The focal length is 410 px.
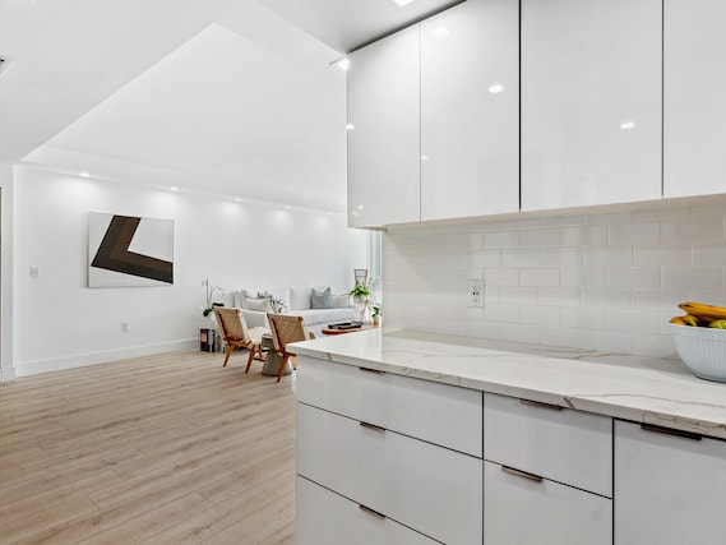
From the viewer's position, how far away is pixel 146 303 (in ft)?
18.9

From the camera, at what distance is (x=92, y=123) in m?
3.77

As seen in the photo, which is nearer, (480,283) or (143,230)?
(480,283)

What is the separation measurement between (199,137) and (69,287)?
270 centimetres

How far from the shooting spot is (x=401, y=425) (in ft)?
4.45

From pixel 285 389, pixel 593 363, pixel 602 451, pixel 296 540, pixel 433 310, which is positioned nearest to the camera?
pixel 602 451

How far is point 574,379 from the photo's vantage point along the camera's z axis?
3.78ft

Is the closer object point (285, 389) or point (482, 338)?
point (482, 338)

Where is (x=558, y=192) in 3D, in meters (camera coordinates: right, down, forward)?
(0.66, -0.27, 1.37)

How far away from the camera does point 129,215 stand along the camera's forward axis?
559cm

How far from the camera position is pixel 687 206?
4.47 ft

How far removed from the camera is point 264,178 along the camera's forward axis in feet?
19.2

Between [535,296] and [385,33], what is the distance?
4.42ft

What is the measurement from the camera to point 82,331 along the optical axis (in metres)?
5.17

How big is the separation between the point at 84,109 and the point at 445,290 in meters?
2.84

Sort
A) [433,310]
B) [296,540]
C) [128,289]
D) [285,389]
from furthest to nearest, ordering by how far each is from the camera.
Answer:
[128,289] → [285,389] → [433,310] → [296,540]

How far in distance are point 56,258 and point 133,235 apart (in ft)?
3.01

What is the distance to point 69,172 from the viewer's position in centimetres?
502

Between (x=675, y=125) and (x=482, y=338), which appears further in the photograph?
(x=482, y=338)

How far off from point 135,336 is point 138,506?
4.07 meters

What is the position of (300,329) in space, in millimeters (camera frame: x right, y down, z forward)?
(-643, 589, 4183)

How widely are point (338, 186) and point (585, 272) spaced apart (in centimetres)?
531

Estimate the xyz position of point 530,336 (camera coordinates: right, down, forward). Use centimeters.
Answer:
(70, 27, 170)
